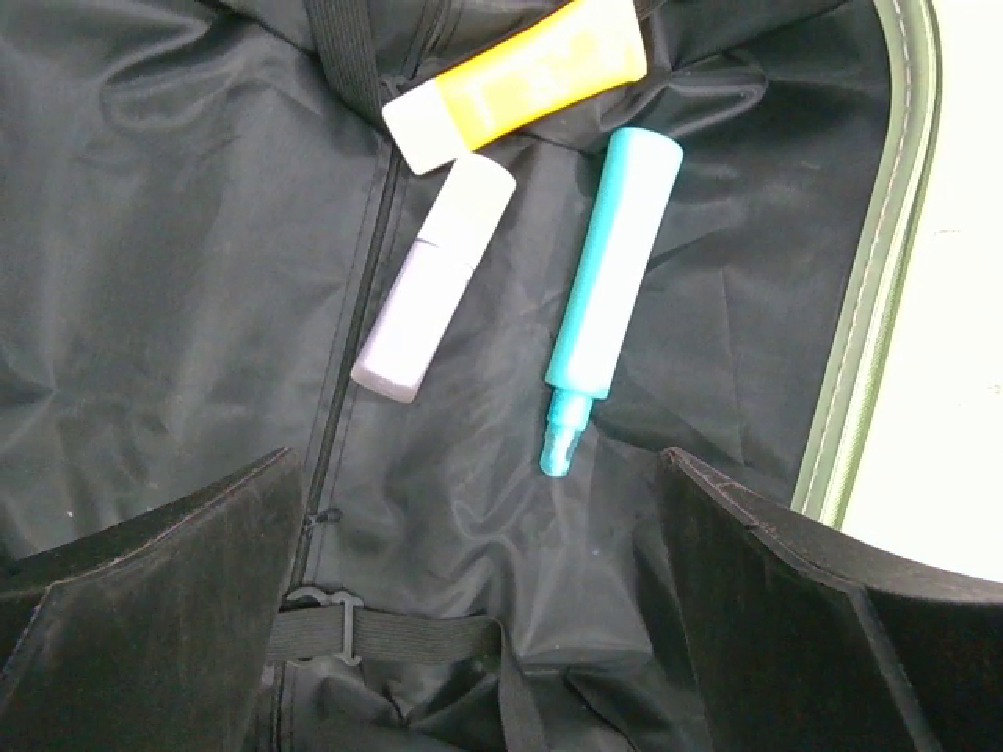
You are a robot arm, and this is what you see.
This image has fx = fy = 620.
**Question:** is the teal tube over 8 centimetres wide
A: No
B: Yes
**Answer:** A

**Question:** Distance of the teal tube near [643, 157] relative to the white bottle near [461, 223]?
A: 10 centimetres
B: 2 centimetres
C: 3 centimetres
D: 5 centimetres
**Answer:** A

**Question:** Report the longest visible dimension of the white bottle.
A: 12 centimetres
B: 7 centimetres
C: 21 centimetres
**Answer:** A

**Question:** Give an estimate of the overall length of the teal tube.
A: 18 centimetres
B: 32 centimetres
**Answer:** A

